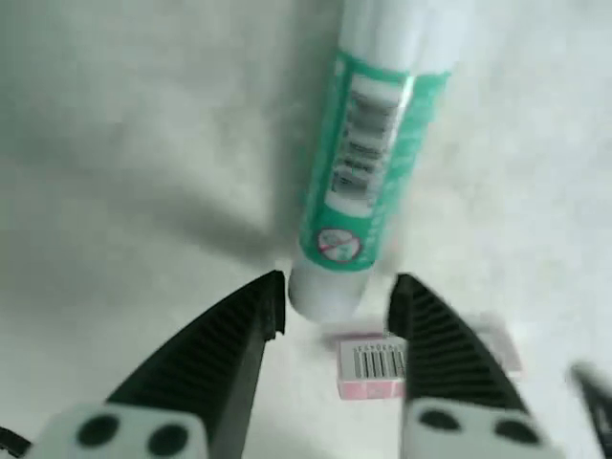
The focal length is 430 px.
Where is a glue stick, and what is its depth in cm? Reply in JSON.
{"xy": [367, 163], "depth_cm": 8.8}
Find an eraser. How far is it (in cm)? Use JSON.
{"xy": [383, 365], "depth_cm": 14.5}
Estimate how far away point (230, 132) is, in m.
0.100
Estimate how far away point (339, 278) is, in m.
0.108
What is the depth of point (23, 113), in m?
0.098
